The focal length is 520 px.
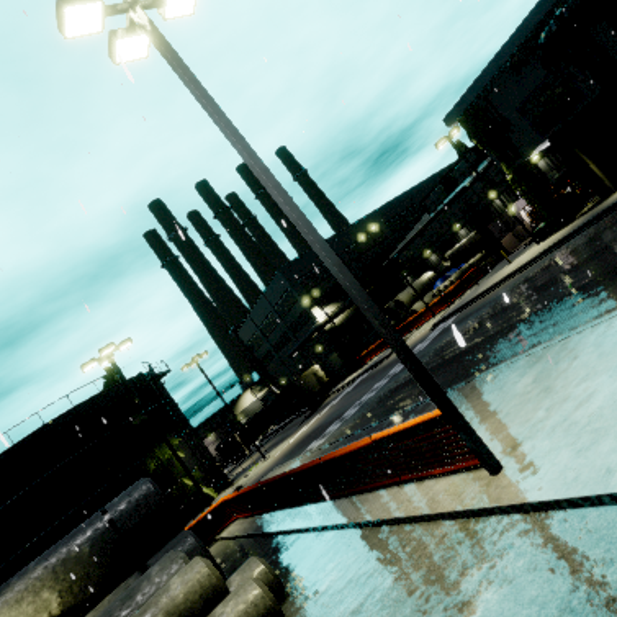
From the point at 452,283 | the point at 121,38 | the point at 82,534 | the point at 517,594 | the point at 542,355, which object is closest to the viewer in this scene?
the point at 517,594

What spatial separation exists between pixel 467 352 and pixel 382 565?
41.5 feet

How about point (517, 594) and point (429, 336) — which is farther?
point (429, 336)

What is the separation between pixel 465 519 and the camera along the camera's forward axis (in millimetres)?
7906

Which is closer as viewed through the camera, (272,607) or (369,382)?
(272,607)

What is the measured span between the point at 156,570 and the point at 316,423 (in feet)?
101

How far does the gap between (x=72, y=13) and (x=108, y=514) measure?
12.1 metres

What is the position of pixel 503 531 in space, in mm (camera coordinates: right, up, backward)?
(2485, -2740, -6801)

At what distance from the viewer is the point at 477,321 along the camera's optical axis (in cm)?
2576

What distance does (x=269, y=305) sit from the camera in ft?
230

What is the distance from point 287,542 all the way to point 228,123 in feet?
36.9

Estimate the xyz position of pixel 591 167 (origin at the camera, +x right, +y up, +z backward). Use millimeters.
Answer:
(16551, 8160, -27811)

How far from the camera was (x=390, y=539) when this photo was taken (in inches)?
377

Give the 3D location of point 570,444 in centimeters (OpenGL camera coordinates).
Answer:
(351, -178, -692)

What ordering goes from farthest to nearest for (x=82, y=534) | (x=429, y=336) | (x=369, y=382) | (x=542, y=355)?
(x=369, y=382) > (x=429, y=336) > (x=82, y=534) > (x=542, y=355)

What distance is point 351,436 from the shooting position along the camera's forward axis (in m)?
21.8

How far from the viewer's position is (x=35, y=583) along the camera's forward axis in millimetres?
14271

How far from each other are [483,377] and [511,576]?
820cm

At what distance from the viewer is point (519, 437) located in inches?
332

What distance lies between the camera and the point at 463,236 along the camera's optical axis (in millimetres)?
50896

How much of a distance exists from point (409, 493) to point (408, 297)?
43.1 m

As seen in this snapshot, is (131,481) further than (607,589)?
Yes

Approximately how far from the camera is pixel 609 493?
5.40m
